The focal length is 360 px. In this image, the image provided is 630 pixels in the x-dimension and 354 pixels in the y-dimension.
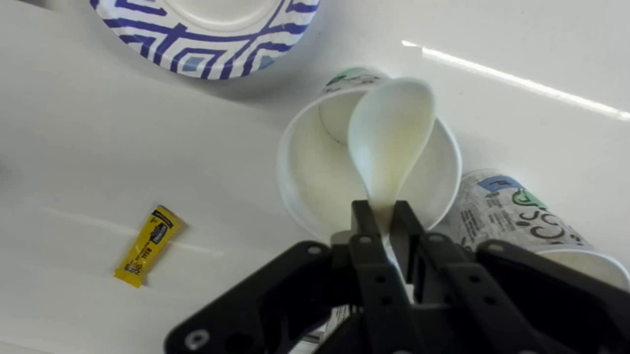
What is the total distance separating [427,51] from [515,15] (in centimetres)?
5.7

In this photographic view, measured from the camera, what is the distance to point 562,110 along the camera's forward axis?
260 mm

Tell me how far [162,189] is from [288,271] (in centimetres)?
24.8

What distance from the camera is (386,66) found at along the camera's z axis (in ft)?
0.835

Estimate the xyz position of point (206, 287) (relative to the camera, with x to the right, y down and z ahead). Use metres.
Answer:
(-0.115, 0.113, 0.375)

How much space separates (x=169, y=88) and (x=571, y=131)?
30.2 cm

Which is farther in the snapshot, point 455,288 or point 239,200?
point 239,200

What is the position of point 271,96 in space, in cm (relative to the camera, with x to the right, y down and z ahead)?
(-3.5, -6.3, 27.1)

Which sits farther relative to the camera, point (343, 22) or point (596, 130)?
point (596, 130)

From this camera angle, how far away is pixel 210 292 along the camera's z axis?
0.379 meters

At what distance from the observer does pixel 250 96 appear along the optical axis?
0.272 metres

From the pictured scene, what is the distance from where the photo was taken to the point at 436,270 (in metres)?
0.108

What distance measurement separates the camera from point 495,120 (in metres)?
0.267

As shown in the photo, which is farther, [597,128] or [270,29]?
[597,128]

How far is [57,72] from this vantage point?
0.275 meters

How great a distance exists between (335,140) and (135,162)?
17.4cm

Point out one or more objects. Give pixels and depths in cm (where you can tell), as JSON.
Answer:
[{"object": "patterned paper cup", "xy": [320, 172]}, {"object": "white-and-purple patterned dish", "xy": [224, 51], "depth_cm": 23.4}, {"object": "pale plastic spoon", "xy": [392, 128], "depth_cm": 15.1}, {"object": "yellow packet", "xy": [148, 246], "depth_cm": 34.1}]

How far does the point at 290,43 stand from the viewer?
0.714ft
